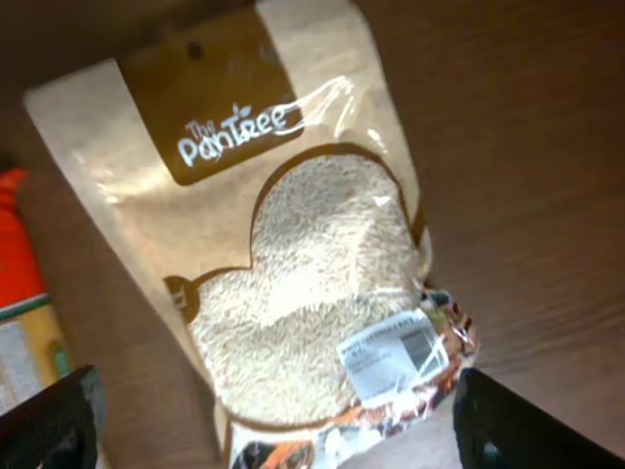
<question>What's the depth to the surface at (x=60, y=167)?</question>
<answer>19.0 cm</answer>
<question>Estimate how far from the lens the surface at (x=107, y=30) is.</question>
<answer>20.4 cm</answer>
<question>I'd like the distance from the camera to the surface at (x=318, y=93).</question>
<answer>20.4 cm</answer>
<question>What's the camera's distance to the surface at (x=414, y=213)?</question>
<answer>21.9 cm</answer>
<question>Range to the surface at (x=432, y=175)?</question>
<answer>24.3 cm</answer>
